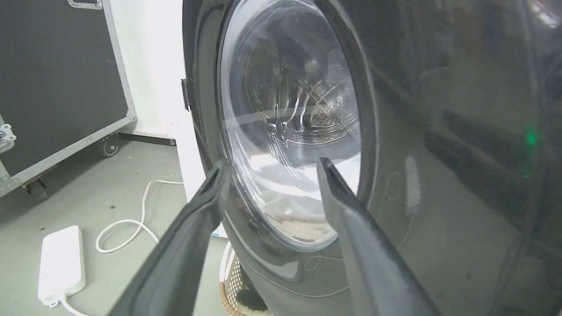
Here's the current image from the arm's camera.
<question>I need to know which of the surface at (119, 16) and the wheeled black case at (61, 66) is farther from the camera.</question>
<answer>the surface at (119, 16)</answer>
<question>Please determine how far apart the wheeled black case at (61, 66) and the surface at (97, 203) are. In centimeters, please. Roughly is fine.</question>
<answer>about 53 cm</answer>
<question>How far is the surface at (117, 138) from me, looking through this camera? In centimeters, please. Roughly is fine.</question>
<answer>about 111 cm</answer>
